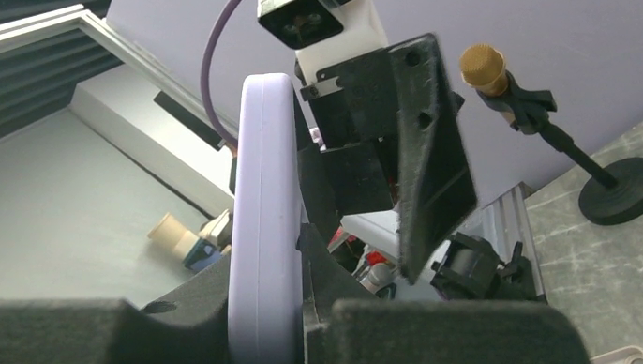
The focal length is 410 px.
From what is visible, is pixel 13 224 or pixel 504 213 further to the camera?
pixel 13 224

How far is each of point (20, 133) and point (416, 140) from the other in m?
3.543

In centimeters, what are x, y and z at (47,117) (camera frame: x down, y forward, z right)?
(-51.2, 309.8, -218.7)

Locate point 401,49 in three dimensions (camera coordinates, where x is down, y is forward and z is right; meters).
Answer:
(-0.070, 0.216, 0.042)

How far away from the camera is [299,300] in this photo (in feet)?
0.248

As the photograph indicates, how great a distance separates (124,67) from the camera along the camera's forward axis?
354.2 cm

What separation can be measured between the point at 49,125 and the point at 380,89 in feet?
11.786

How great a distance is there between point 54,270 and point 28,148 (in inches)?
39.49

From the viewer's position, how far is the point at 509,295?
568 mm

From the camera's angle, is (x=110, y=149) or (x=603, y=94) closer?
(x=603, y=94)

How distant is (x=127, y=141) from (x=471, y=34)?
3.264 metres

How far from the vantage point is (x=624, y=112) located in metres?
0.673

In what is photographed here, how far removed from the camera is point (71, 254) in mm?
2601

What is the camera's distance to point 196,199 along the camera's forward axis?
3467 mm

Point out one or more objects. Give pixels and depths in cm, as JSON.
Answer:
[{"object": "lilac phone", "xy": [263, 237], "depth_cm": 7.7}]

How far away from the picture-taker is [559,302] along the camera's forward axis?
553 millimetres

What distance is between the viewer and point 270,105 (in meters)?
0.093

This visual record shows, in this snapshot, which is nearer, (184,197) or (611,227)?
(611,227)
